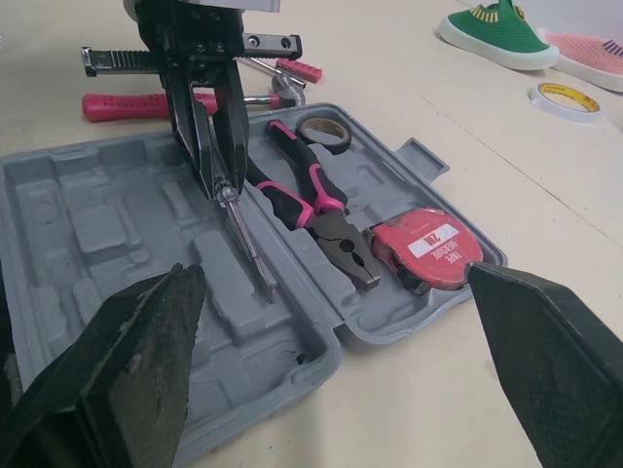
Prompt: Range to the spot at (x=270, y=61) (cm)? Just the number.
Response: 40.6

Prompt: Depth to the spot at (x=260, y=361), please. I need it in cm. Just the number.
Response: 17.7

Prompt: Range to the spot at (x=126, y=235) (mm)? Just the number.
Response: 203

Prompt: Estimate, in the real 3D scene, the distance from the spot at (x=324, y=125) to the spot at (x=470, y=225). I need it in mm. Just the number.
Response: 147

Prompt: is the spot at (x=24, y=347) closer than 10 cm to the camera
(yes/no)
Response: no

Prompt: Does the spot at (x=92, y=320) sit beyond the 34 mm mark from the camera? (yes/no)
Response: yes

